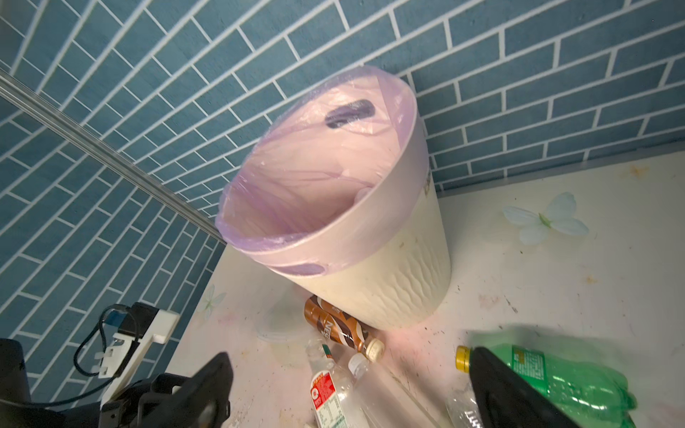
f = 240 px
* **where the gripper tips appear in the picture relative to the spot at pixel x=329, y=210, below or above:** below
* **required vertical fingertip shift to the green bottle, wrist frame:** down by 163mm
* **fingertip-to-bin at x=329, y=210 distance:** 394mm
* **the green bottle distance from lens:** 245mm
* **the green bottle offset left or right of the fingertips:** right by 245mm
